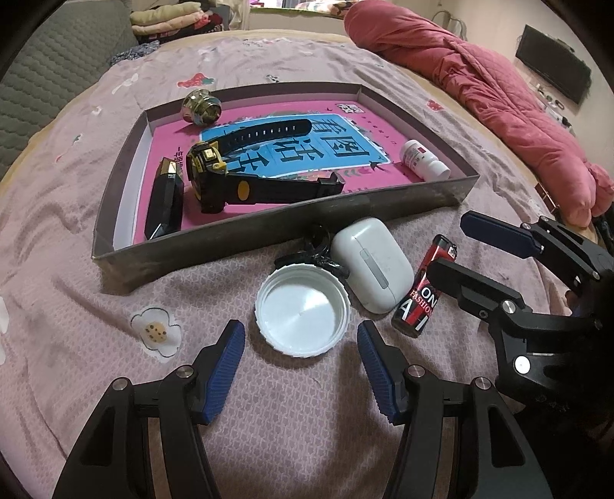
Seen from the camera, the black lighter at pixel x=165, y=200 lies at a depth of 13 cm.
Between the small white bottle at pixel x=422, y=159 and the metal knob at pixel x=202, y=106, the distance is 22 cm.
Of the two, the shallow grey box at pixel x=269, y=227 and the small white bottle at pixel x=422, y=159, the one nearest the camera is the shallow grey box.
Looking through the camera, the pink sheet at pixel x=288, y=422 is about 10 cm away.
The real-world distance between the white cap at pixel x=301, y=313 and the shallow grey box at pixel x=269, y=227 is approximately 5 cm.
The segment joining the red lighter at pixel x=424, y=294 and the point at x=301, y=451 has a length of 12 cm.
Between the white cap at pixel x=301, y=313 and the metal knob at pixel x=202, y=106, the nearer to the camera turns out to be the white cap.
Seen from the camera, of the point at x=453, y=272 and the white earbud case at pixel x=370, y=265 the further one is the white earbud case at pixel x=370, y=265.
